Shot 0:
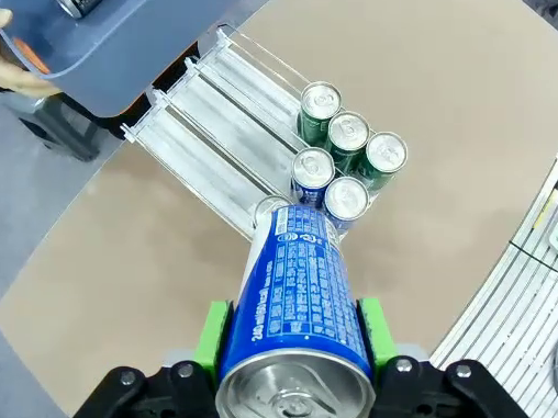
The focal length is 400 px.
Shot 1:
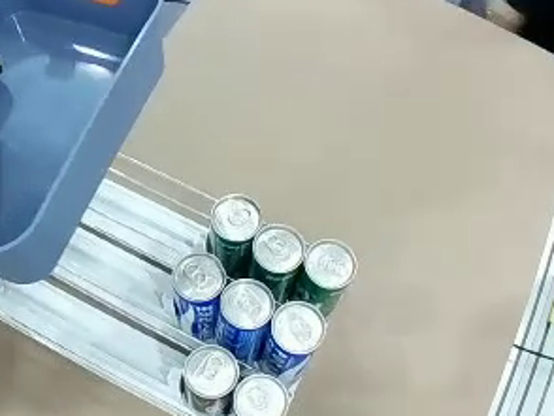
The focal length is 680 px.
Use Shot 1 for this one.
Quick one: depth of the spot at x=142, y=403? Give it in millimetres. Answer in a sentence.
It's roughly 713 mm from the lens.

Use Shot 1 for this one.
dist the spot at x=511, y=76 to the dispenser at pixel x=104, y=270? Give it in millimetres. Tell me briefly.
Best guess: 659 mm.

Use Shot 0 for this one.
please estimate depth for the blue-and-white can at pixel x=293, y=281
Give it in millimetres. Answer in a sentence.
I'd estimate 133 mm.

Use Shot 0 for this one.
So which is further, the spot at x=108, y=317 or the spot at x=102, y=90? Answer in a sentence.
That's the spot at x=108, y=317.

